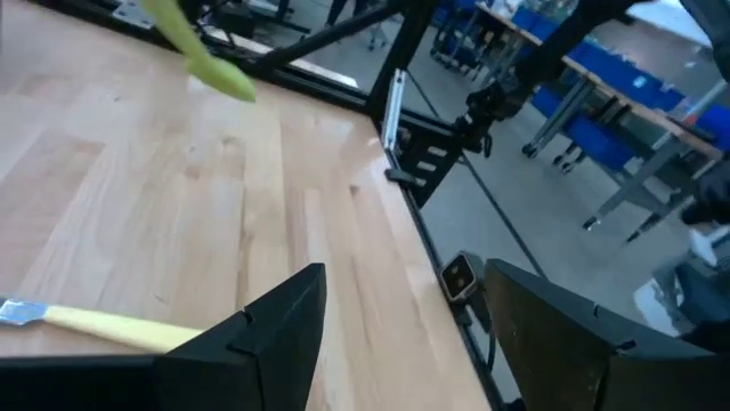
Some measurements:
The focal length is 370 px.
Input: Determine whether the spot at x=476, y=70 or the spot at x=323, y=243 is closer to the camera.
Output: spot at x=323, y=243
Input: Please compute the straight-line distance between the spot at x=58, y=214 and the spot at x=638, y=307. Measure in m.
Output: 3.01
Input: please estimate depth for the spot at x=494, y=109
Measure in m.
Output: 0.77
